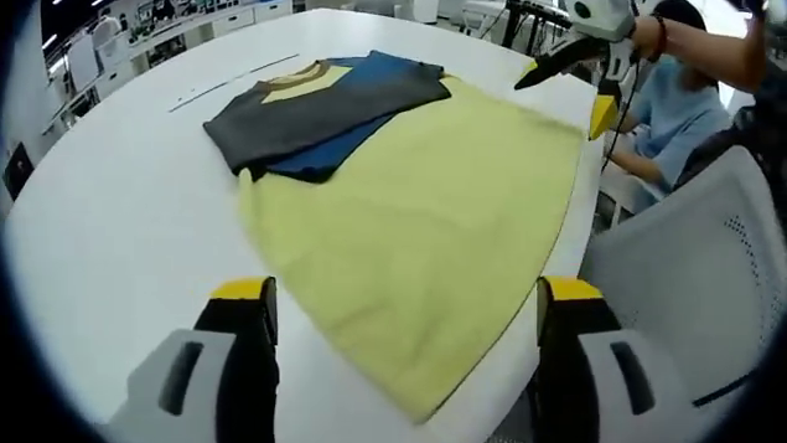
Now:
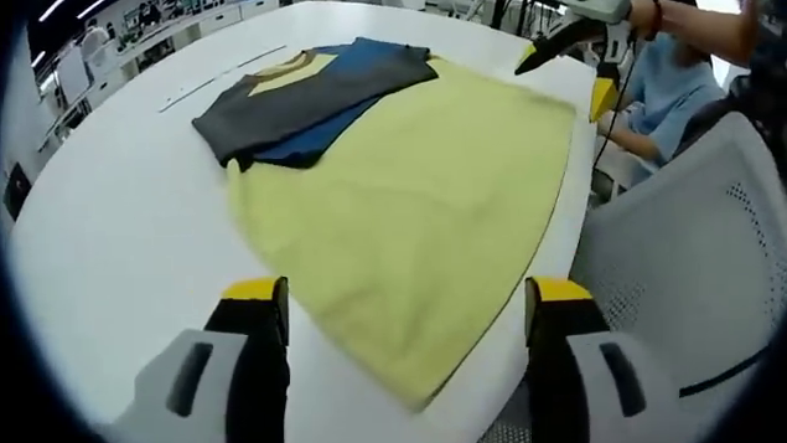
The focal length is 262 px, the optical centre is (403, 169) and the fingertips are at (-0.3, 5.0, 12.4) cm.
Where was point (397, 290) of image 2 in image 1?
[406, 305]
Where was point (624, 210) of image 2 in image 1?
[626, 236]
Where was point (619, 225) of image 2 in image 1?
[621, 251]
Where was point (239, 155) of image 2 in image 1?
[252, 165]
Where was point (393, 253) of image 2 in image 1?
[404, 270]
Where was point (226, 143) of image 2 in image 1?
[237, 150]
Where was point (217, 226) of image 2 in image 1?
[227, 234]
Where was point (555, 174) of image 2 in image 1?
[562, 198]
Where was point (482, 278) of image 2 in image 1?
[490, 294]
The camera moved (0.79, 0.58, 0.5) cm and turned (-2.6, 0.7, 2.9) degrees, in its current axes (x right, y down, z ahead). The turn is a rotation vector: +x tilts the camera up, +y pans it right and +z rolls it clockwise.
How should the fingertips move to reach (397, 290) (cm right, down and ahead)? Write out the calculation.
Same point in image 1: (406, 305)
Lens distortion: too large to triangulate
Depth ≈ 14.3 cm
Right of the camera ≈ -0.4 cm
Down from the camera ≈ 7.1 cm
Offset = (right, down, depth) - fingertips = (-0.4, 7.1, 14.3) - (-0.3, 5.0, 12.4) = (-0.1, 2.1, 1.9) cm
Is that point where the fingertips would close? no
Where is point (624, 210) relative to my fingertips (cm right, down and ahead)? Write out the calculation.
Same point in image 1: (626, 236)
Lens distortion: too large to triangulate
Depth ≈ 16.5 cm
Right of the camera ≈ 19.1 cm
Down from the camera ≈ 3.5 cm
Offset = (right, down, depth) - fingertips = (19.1, 3.5, 16.5) - (-0.3, 5.0, 12.4) = (19.4, -1.5, 4.1) cm
Is that point where the fingertips would close? no
